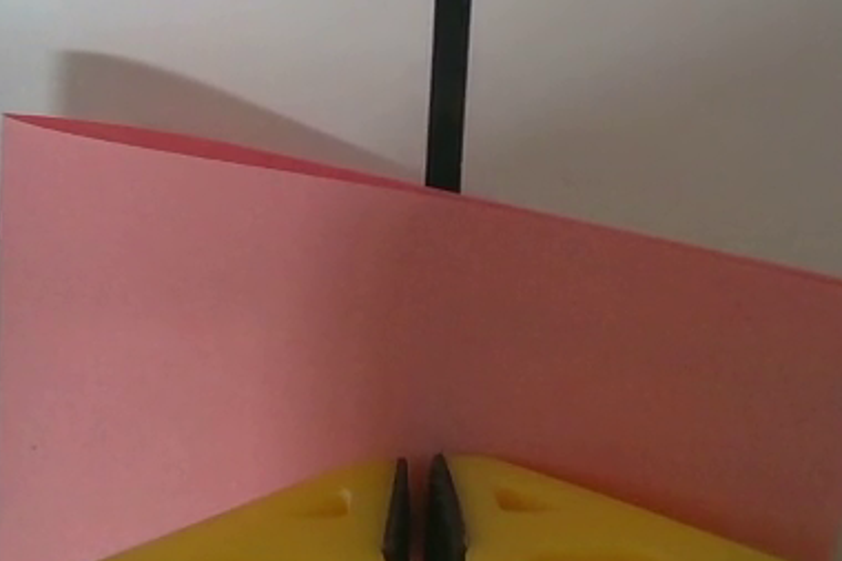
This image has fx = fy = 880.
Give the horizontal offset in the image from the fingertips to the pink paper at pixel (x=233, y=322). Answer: left: 2.2 centimetres
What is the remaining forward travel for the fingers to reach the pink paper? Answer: about 1.3 centimetres
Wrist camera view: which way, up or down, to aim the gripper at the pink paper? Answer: up
